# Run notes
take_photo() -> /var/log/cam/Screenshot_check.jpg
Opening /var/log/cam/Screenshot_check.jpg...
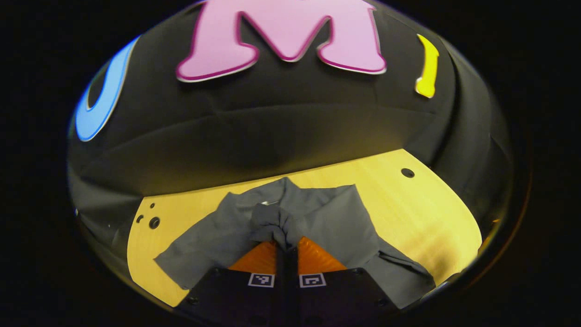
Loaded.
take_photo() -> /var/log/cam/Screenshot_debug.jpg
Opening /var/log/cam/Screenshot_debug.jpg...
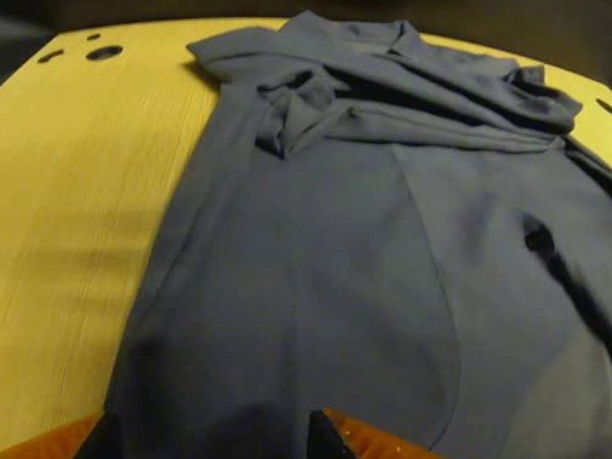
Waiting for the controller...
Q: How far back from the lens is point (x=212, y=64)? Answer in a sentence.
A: The estimated depth of point (x=212, y=64) from the camera is 353 millimeters.
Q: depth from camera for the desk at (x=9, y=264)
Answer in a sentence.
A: Measured from the camera, the desk at (x=9, y=264) is 210 millimeters away.
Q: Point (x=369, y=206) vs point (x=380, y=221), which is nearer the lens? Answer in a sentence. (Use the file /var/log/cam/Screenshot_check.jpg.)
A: Looking at point (x=369, y=206) and point (x=380, y=221), the camera sits closer to point (x=380, y=221).
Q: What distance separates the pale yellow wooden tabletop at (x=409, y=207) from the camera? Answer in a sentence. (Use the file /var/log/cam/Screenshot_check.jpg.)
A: The z-distance from the camera to the pale yellow wooden tabletop at (x=409, y=207) is 265 millimeters.
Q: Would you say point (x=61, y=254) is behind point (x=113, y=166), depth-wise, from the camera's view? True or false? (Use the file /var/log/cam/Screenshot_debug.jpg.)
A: False.
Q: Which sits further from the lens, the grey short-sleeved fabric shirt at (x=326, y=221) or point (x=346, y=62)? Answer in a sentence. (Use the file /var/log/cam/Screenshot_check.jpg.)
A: As for point (x=346, y=62) and the grey short-sleeved fabric shirt at (x=326, y=221), the farther away is the grey short-sleeved fabric shirt at (x=326, y=221).
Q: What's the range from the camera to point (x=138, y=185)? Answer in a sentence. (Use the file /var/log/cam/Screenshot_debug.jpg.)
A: Judging by eye, point (x=138, y=185) is 272 millimeters from the camera.
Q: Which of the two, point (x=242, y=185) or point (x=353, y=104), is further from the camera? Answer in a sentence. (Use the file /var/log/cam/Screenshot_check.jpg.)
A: Of point (x=242, y=185) and point (x=353, y=104), the more distant from the viewpoint is point (x=242, y=185).
